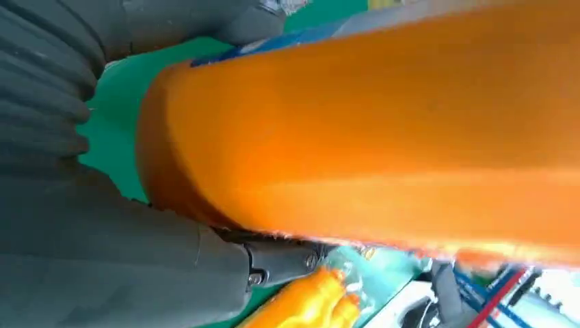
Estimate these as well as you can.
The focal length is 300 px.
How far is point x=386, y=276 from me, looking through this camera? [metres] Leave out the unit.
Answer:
0.665
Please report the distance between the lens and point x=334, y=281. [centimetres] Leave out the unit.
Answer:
39.9
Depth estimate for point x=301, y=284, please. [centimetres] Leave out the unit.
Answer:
39.2
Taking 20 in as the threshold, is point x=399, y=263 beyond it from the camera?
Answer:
Yep.
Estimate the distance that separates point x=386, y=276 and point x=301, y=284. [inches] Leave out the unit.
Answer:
13.9
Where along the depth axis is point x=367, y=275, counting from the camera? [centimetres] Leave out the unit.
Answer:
59.2
